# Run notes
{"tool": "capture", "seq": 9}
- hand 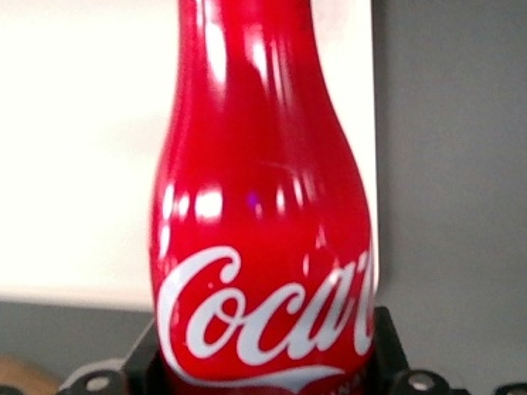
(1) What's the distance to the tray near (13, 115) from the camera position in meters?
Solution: It's 0.382 m away.
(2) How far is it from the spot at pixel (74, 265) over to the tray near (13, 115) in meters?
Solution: Straight line: 0.113 m.
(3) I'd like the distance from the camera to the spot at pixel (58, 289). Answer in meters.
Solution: Looks like 0.416 m.
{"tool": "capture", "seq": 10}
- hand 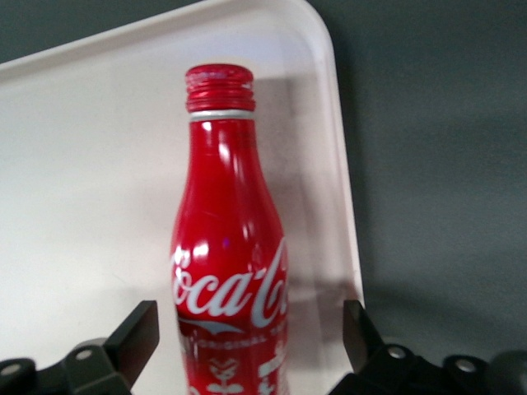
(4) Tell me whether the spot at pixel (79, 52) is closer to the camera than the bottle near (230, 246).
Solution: no
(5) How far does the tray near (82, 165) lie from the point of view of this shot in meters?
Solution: I'd estimate 0.199 m.
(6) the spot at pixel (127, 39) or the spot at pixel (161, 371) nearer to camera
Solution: Going with the spot at pixel (127, 39).
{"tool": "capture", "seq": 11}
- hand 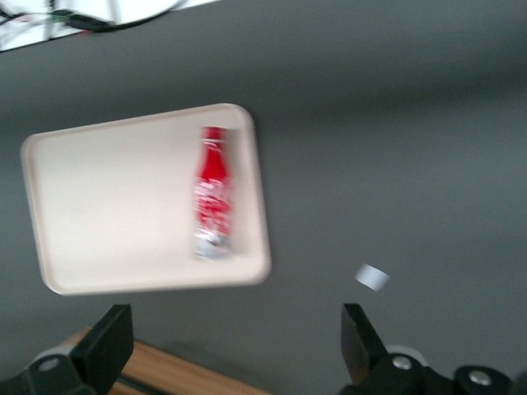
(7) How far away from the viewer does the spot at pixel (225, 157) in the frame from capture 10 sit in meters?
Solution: I'd estimate 0.130 m.
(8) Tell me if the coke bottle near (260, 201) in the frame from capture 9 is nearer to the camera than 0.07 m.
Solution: no
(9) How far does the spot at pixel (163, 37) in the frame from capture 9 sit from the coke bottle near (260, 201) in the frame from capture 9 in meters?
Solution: They're about 0.264 m apart.
